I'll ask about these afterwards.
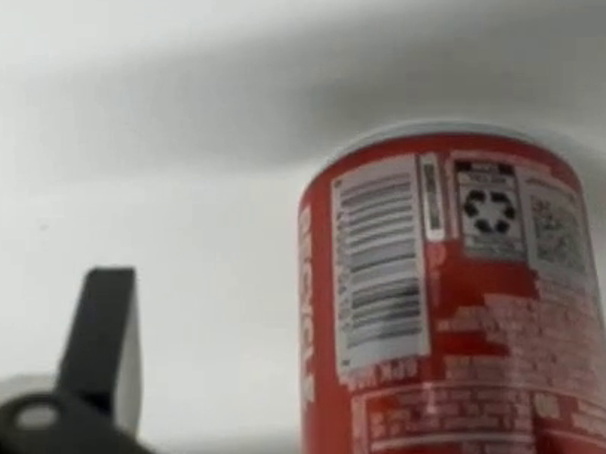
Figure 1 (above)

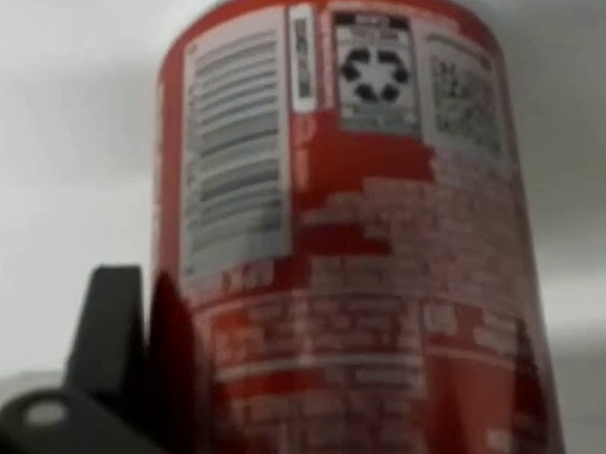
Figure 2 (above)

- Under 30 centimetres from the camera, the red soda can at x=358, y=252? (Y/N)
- Y.
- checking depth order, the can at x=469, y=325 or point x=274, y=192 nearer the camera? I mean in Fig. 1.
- The can at x=469, y=325.
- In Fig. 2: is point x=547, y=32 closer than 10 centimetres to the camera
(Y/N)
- N.
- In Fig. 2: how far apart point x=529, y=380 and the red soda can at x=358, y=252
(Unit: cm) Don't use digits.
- Three centimetres.
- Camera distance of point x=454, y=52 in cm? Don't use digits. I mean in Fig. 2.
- Sixteen centimetres.
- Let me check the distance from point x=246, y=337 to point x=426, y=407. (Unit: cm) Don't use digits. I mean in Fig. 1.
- Twelve centimetres.
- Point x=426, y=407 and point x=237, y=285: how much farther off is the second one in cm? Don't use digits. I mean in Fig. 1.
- Nine centimetres.
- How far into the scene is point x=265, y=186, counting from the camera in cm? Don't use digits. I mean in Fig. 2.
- Fourteen centimetres.
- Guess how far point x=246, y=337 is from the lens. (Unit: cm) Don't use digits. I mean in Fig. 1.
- Twenty-nine centimetres.
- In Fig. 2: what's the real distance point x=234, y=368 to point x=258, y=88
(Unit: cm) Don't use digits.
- Four centimetres.
